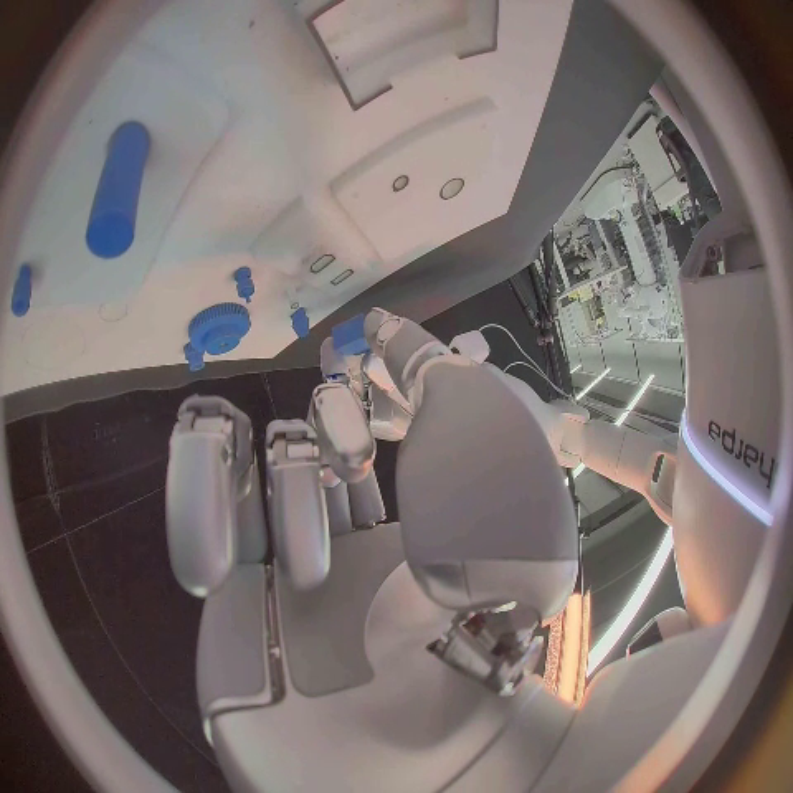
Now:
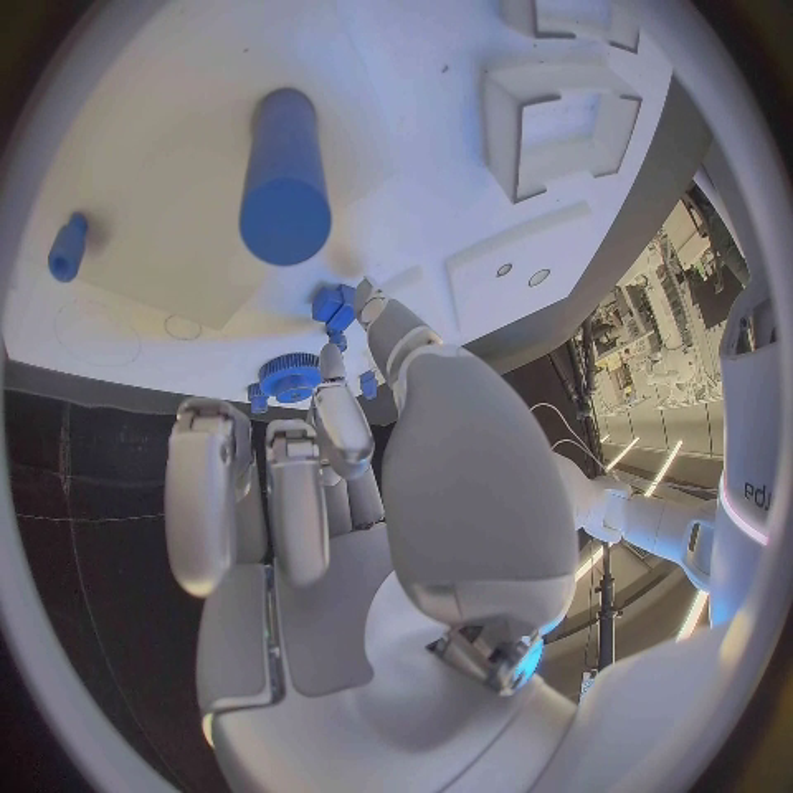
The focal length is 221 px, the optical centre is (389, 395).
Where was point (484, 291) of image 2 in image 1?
[387, 209]
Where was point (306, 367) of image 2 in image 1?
[228, 315]
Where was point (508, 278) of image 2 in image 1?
[409, 192]
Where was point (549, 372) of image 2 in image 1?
[509, 298]
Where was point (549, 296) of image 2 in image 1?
[480, 211]
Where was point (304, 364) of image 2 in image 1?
[226, 313]
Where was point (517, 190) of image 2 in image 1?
[353, 97]
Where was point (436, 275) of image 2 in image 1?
[325, 201]
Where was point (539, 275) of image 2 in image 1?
[451, 185]
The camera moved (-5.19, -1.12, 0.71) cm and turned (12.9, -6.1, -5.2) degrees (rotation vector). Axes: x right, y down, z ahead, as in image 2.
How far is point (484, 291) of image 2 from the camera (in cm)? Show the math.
Same point in image 1: (387, 209)
Lens distortion: too large to triangulate
Depth ~ 16.0 cm
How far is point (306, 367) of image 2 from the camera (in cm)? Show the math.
Same point in image 1: (228, 315)
Lens distortion: too large to triangulate
Depth ~ 17.5 cm
